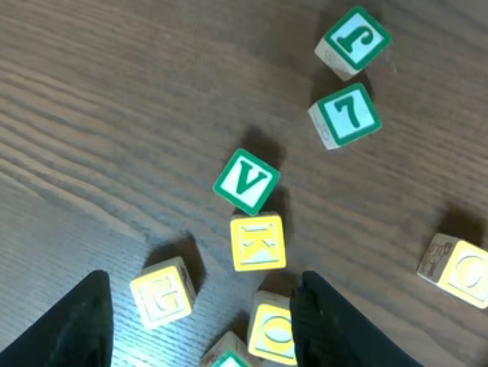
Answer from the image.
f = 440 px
Question: The yellow-edged block near x=163, y=291 gets reached by a sideways scan starting at the image centre if the scan goes which way, right or left?
Answer: left

Question: Which way would a fan aimed from the yellow-edged block near x=163, y=291 at the yellow block near x=256, y=231 push the air, right or left as seen by the camera?
Answer: right

